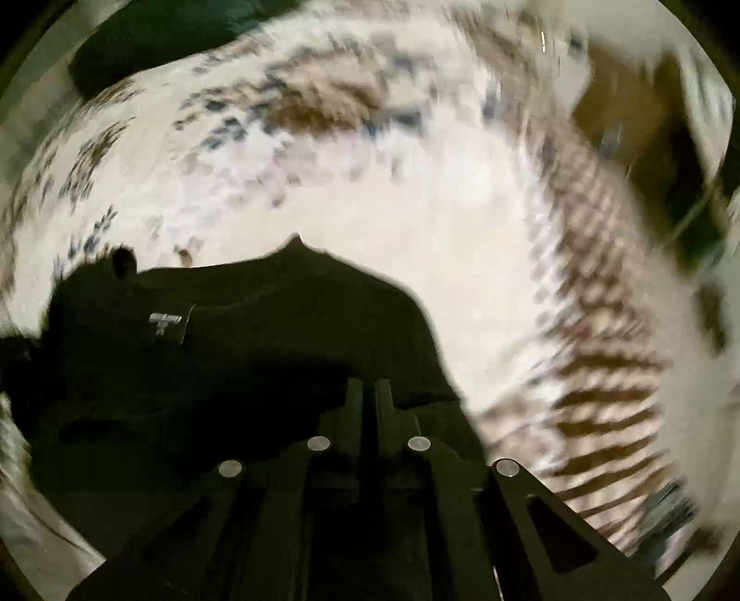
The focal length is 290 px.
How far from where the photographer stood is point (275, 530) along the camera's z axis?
0.040 m
